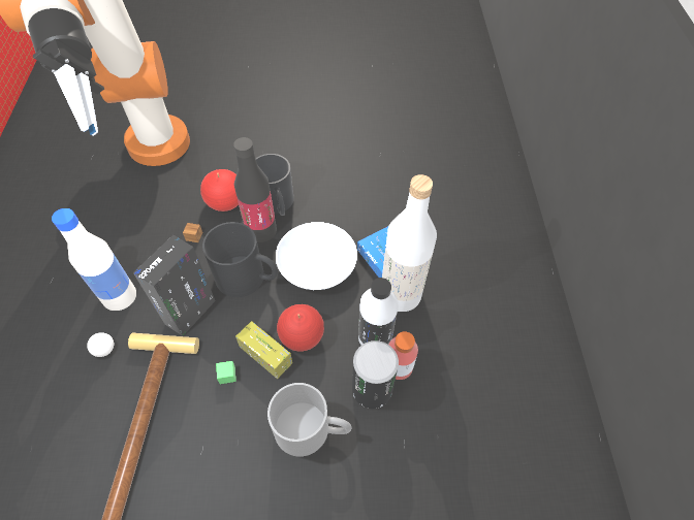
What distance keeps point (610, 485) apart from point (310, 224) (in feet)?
2.156

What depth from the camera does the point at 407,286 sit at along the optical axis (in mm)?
868

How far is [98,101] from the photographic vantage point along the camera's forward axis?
1242mm

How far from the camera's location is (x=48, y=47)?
0.726 meters

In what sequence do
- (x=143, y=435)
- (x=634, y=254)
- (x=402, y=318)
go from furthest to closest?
(x=402, y=318) > (x=143, y=435) > (x=634, y=254)

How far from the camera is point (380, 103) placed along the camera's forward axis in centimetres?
125.1

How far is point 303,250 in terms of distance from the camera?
1009 millimetres

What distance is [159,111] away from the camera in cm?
106.6

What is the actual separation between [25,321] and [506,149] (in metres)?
1.012

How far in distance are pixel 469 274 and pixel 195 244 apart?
1.726 feet

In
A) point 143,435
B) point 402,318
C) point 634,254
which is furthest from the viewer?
point 402,318

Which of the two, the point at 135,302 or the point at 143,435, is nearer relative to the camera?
the point at 143,435

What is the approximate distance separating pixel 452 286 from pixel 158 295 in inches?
20.10

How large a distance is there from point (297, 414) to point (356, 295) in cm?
23.9

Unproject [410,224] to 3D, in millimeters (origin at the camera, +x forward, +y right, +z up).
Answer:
(763, 93, 52)

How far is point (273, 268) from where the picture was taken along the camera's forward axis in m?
0.908

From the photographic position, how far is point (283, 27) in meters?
1.414

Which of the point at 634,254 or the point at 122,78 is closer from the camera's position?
the point at 634,254

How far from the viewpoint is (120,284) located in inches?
35.28

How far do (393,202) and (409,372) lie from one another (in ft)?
1.233

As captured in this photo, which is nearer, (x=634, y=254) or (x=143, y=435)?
(x=634, y=254)

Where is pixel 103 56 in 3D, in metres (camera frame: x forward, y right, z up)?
(0.915, -0.418, 0.351)

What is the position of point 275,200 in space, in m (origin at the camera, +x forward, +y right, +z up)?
(1.030, -0.139, 0.116)
